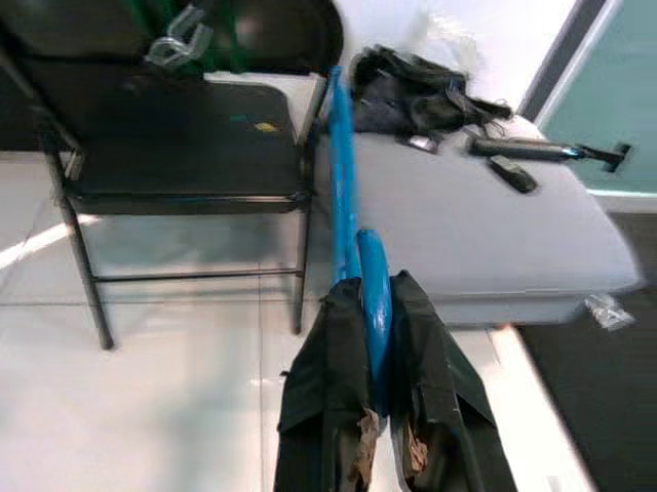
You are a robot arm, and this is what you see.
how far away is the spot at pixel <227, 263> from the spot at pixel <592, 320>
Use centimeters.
About 93.0 centimeters

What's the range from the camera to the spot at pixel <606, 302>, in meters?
About 1.076 meters

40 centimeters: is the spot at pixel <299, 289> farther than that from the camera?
Yep

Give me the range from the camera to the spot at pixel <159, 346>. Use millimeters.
About 872 millimeters

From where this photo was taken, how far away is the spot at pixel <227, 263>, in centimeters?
About 104.9 centimeters

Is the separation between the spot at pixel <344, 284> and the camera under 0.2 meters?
Yep

